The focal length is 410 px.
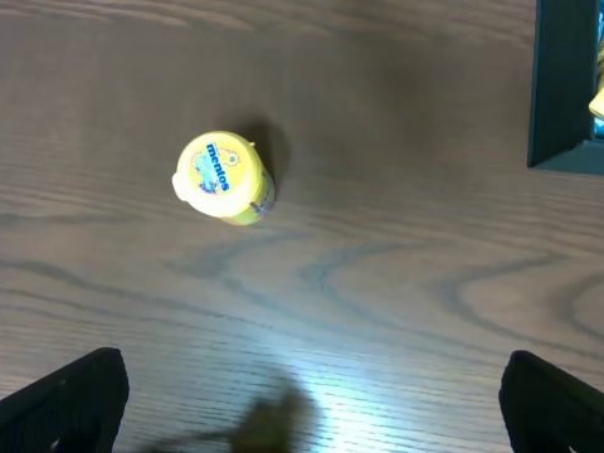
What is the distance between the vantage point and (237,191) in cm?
26.4

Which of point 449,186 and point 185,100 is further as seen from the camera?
point 185,100

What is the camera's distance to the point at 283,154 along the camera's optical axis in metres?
0.358

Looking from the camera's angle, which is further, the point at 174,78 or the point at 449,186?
the point at 174,78

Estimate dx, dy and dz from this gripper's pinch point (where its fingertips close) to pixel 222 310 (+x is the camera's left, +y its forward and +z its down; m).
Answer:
(0.069, 0.253, 0.037)

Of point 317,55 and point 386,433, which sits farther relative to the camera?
point 317,55

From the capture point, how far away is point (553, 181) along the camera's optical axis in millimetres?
340

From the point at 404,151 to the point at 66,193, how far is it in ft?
0.988

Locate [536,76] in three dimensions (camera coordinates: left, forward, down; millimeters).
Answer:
(-202, 346, -130)

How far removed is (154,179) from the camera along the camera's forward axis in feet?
1.189

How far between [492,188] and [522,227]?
4.1 cm

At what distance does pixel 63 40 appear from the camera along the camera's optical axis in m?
0.381

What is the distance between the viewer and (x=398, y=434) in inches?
12.96

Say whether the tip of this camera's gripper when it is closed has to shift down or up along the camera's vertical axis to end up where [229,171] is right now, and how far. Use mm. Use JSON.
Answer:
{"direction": "up", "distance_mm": 69}

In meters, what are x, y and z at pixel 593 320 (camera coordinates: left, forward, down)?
(-0.239, 0.327, 0.077)

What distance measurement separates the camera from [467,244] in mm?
340

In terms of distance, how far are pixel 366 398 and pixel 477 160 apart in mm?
221

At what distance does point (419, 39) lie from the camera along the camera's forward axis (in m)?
0.360

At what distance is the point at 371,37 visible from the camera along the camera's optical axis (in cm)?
36.3

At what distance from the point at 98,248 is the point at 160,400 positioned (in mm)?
141

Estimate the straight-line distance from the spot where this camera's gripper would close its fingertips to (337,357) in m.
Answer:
0.256

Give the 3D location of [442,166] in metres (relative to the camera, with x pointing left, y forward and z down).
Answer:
(-0.120, 0.348, -0.051)

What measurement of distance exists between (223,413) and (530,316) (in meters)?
0.266

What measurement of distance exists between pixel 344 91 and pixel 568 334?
27.7cm

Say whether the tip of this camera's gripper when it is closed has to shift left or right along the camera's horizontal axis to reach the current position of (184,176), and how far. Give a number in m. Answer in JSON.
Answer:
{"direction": "left", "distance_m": 0.077}
